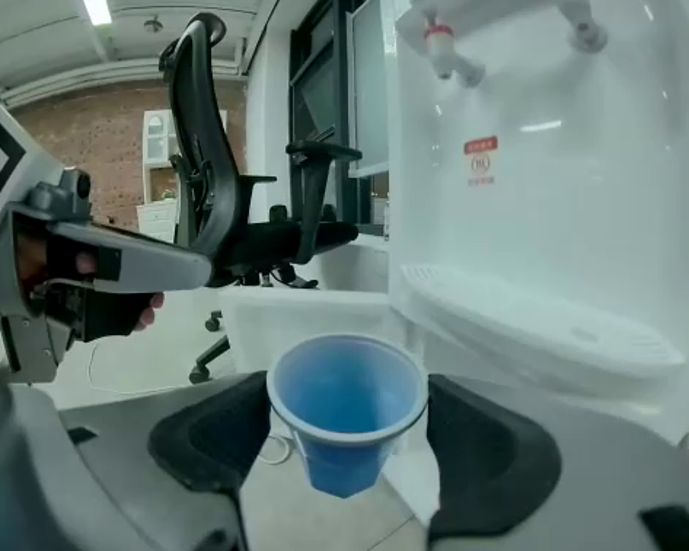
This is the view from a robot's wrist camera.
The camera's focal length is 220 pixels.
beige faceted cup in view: false
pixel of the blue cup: 348,408
